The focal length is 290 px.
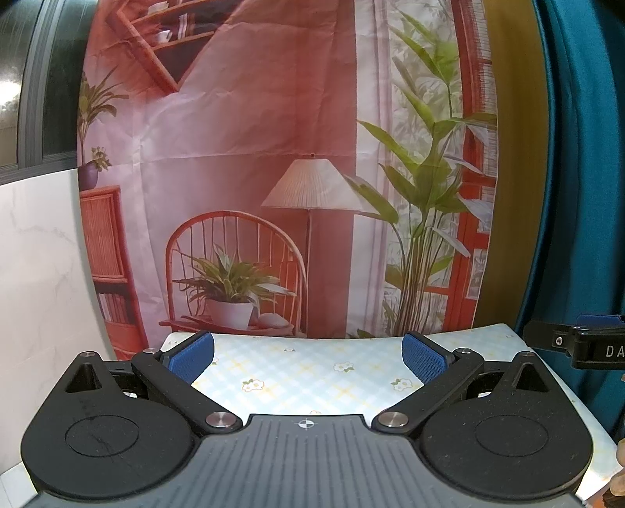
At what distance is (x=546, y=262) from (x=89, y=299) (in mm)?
1577

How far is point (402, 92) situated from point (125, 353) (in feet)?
3.944

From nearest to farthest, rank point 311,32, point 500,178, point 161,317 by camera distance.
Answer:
point 311,32
point 500,178
point 161,317

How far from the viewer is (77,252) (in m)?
0.831

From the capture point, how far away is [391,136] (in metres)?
0.625

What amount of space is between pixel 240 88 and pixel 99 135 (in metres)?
0.464

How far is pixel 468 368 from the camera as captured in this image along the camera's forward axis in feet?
0.261

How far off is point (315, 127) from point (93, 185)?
0.681 metres

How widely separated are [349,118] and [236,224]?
0.380 metres

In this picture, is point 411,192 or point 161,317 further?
point 161,317

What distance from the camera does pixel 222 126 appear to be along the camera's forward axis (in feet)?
2.096

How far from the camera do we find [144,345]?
2.836 feet

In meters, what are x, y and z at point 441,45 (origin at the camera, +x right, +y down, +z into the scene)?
(0.348, -0.558, 0.528)

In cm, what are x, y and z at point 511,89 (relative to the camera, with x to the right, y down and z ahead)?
(60.2, -50.9, 57.1)

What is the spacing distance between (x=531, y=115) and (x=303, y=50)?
0.696m

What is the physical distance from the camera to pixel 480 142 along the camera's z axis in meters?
0.603

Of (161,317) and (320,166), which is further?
(161,317)

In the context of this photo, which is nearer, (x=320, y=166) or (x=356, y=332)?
(x=320, y=166)

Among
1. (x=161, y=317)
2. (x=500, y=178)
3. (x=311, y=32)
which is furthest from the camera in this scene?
(x=161, y=317)

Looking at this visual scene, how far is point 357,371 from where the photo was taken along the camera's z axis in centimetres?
60.0

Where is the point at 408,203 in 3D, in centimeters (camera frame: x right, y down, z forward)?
(25.2, -14.8, 67.5)

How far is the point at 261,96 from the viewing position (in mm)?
611

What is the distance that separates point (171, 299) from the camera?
807 millimetres
